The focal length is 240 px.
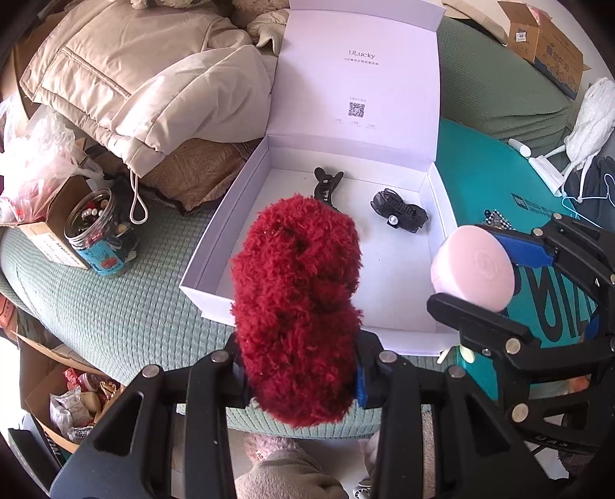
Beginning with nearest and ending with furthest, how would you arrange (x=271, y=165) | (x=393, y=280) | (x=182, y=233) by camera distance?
(x=393, y=280)
(x=182, y=233)
(x=271, y=165)

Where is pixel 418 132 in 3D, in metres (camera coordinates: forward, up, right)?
(0.255, 0.150, 0.149)

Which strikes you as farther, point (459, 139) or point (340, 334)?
point (459, 139)

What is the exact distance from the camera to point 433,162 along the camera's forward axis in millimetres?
263

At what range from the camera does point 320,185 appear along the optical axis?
274mm

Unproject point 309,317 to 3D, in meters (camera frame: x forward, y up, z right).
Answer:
(0.080, -0.024, 0.002)

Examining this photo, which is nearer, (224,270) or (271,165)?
(224,270)

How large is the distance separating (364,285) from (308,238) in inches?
5.39

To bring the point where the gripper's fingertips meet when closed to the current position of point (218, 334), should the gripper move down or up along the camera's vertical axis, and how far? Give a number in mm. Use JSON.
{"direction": "down", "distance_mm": 43}

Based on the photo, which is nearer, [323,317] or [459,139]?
[323,317]

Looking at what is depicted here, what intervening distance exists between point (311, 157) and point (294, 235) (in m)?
0.228

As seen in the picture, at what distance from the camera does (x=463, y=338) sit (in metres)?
0.081

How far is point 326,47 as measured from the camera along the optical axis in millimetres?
238

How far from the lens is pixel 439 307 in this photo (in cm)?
9.6

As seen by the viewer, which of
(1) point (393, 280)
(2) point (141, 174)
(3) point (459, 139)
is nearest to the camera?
(2) point (141, 174)

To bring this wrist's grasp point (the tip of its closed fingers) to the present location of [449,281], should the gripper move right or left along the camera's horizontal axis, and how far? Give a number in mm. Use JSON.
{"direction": "right", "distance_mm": 68}

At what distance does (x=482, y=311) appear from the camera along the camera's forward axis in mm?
78

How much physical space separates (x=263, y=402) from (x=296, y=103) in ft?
1.025

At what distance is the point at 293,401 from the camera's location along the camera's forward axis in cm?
6.5

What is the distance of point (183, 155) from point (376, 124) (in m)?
0.248

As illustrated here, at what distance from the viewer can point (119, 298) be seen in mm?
205

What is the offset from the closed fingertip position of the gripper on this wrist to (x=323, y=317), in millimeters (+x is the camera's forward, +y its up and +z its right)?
(-45, 9, 7)

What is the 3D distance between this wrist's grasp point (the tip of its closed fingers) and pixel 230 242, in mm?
134

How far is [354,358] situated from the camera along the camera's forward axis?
8.1 centimetres

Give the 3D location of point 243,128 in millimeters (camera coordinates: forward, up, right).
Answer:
(248, 141, -72)

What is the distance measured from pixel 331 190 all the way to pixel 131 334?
27.9 cm
